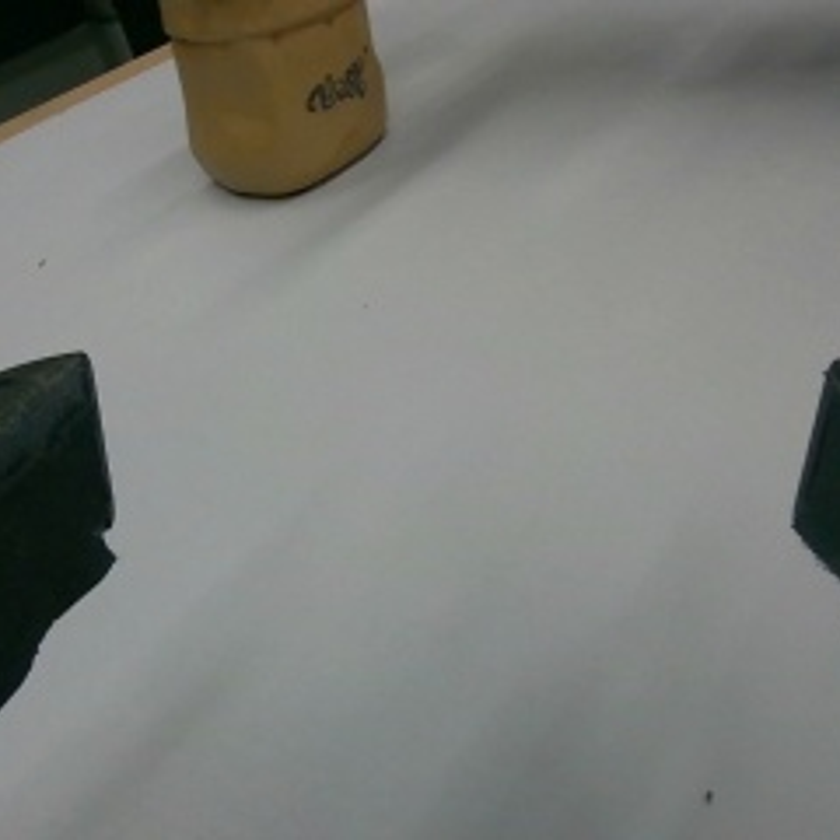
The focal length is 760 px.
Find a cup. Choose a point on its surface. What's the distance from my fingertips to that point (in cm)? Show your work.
Where the fingertips would meet: pixel (466, 433), depth ≈ 11.2 cm
Cup: pixel (281, 89), depth ≈ 27.6 cm
Ahead = object depth - fingertip depth = 27.6 - 11.2 = 16.4 cm
Right of the fingertips ≈ -5.3 cm
Down from the fingertips ≈ -12.3 cm
Total distance = sqrt(ahead^2 + right^2 + down^2) = sqrt(16.4^2 + (-5.3)^2 + (-12.3)^2) = 21.2 cm
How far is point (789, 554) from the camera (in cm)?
15.4
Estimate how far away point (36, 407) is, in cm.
8.1
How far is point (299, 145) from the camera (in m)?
0.29
